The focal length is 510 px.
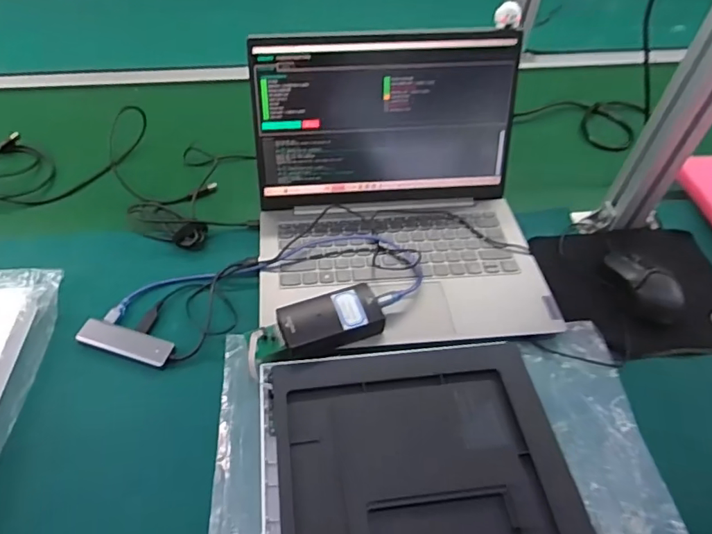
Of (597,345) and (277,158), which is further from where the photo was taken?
(277,158)

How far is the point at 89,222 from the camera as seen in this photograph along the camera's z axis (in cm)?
63.5

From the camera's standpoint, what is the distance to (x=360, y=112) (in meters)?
0.630

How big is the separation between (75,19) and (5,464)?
47.54 inches

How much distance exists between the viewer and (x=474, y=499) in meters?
0.425

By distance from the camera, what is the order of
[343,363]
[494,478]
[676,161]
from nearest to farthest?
[494,478]
[343,363]
[676,161]

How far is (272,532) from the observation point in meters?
0.417

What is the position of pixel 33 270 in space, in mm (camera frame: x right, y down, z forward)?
(-365, 4, 559)

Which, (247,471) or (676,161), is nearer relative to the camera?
(247,471)

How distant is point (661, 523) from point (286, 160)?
525mm

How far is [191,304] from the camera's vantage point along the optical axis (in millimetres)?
561

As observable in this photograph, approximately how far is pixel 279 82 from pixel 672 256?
528 millimetres

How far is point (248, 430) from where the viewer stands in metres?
0.481

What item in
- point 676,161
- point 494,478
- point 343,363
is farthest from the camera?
point 676,161

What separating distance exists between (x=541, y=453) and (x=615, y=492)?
0.075 m

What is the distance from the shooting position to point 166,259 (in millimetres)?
598

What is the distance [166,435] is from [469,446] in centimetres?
27.9

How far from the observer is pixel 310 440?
1.506ft

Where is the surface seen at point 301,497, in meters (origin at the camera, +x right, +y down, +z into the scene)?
(-0.046, 0.193, 0.424)

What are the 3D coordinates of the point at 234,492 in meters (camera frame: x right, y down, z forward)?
(-0.107, 0.197, 0.442)

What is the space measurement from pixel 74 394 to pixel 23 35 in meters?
1.135

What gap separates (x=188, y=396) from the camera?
1.634ft
